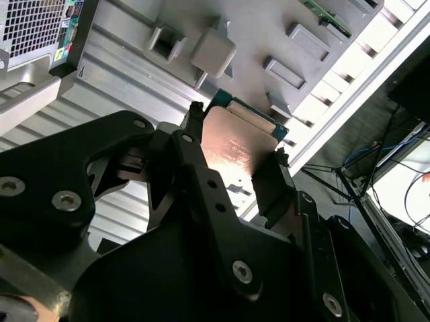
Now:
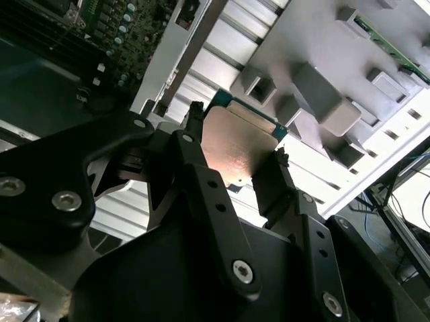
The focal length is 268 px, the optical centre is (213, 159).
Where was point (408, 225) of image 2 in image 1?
[389, 219]
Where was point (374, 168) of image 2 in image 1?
[312, 139]
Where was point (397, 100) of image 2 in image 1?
[321, 59]
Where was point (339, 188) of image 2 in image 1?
hidden
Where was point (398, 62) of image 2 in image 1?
[315, 13]
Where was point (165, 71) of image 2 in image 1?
out of view
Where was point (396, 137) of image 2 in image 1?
[331, 103]
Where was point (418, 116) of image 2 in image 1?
[351, 79]
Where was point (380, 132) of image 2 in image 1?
[312, 97]
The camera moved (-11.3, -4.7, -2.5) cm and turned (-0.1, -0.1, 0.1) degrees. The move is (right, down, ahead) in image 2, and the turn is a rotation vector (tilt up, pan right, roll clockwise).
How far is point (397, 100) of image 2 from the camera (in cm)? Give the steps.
In image 1: (321, 59)
Lens distortion: small
Corrected for the turn = (321, 59) rotated by (0.1, 0.1, -0.1) degrees = (321, 58)
Disparity in x = 321 - 397 = -76 px
Pixels from centre = 321 - 213 = 108 px
Depth = (focal length · move right - pixels from centre · move ahead) / disparity = (268 · (-11.3) - 108 · (-2.5)) / (-76) = (-3028.4 - (-270)) / (-76) = -2758.4 / (-76) = 36.3 cm
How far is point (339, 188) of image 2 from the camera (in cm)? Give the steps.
In image 1: hidden, so can't triangulate
Depth ≈ 46.5 cm
